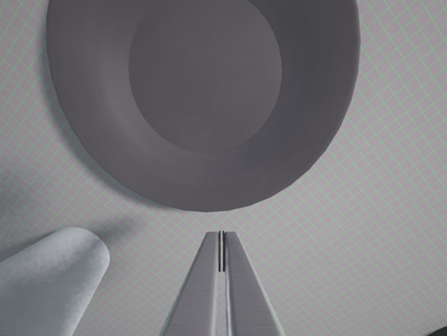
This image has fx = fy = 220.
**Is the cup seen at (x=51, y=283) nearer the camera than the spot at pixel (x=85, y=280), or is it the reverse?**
The cup seen at (x=51, y=283).

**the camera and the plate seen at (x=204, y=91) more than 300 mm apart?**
No.

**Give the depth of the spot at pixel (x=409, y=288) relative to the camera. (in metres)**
~0.209 m.

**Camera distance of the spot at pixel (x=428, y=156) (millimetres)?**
~169 mm.

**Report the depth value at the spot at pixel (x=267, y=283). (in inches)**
~8.4 in.

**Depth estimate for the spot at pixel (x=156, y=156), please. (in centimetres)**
~16.7 cm.

